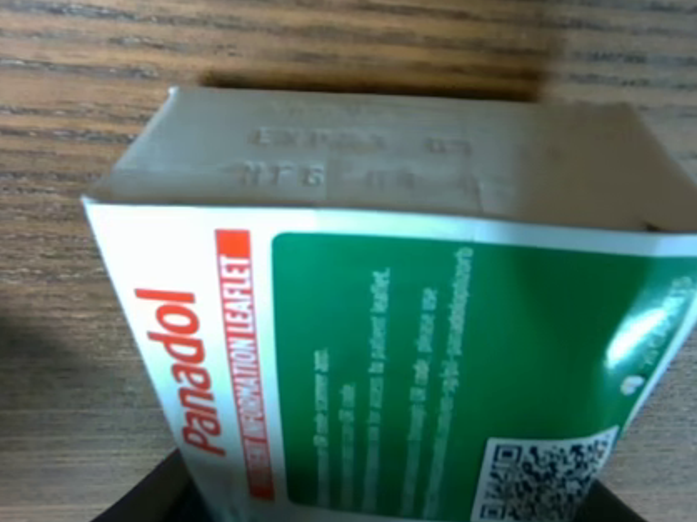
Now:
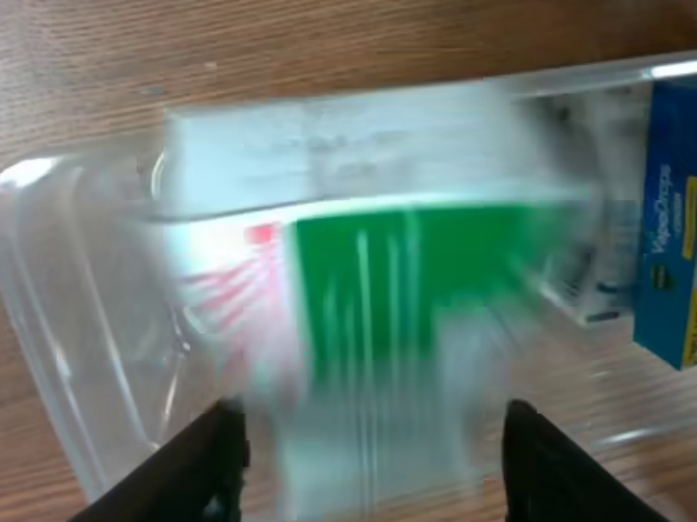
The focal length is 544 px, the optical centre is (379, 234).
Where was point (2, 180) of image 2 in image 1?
out of view
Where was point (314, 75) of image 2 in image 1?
out of view
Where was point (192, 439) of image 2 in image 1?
on the gripper
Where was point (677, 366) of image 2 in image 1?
out of view
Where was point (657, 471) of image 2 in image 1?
out of view
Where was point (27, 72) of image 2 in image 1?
out of view
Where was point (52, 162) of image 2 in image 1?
out of view
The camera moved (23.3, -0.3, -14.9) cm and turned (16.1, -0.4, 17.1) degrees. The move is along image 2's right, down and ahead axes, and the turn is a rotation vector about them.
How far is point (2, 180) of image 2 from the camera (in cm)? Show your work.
Match in image 1: out of view, so can't triangulate
Depth ≈ 22.1 cm
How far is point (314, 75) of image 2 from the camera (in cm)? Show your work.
Match in image 1: out of view, so can't triangulate
Depth ≈ 22.9 cm
